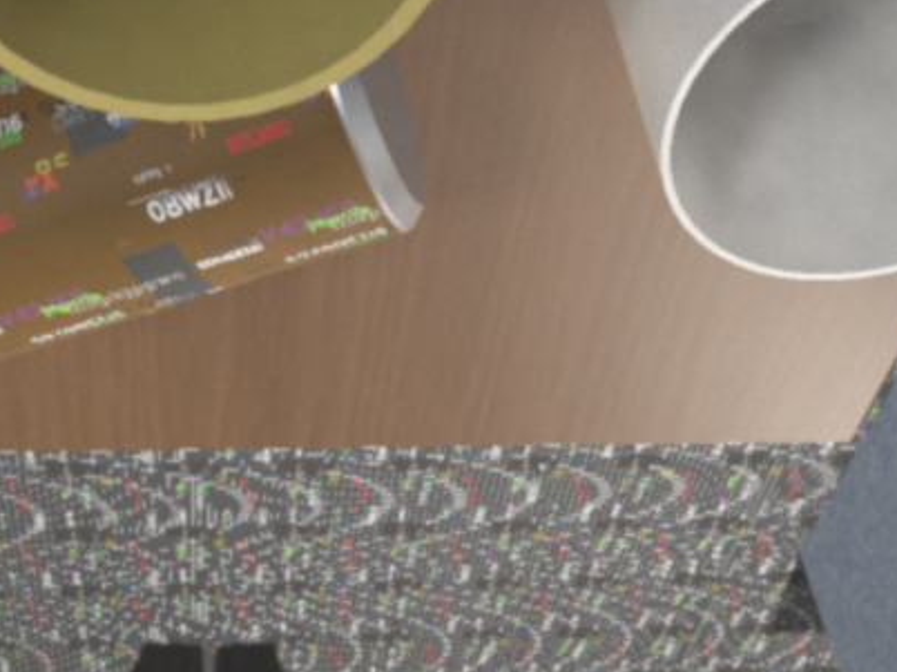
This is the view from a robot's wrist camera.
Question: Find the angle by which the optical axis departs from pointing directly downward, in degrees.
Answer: 50°

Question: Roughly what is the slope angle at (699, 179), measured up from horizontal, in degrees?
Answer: 89°

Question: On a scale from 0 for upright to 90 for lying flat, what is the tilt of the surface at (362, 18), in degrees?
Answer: 6°

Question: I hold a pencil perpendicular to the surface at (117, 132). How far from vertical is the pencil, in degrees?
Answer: 48°

